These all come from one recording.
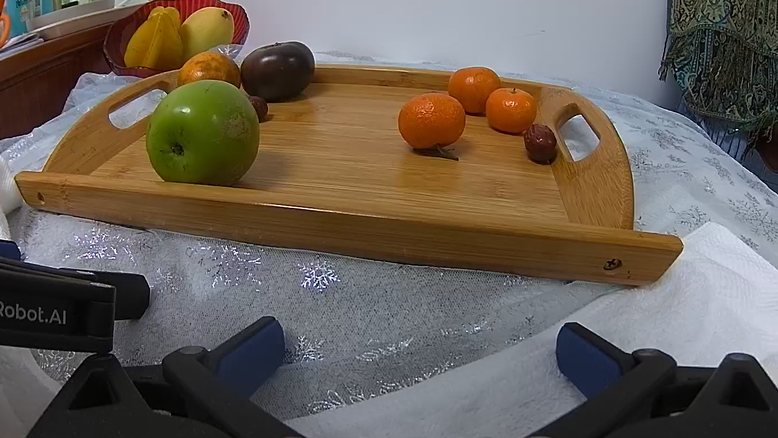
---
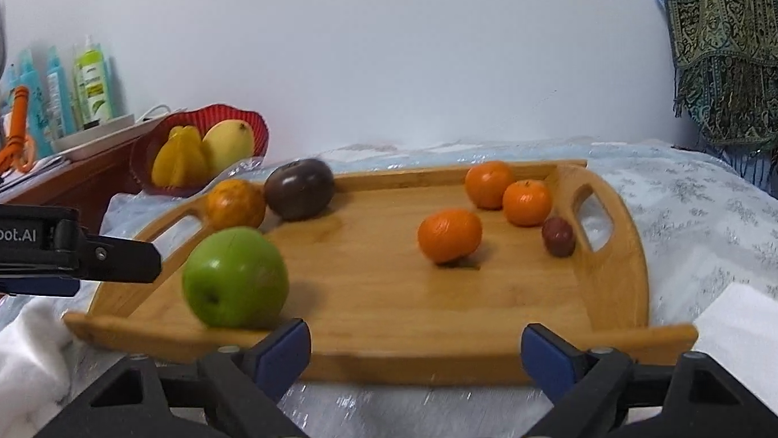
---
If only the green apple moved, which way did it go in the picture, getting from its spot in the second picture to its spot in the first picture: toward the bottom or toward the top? toward the top
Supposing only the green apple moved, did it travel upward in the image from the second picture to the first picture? yes
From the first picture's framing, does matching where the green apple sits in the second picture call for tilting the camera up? yes
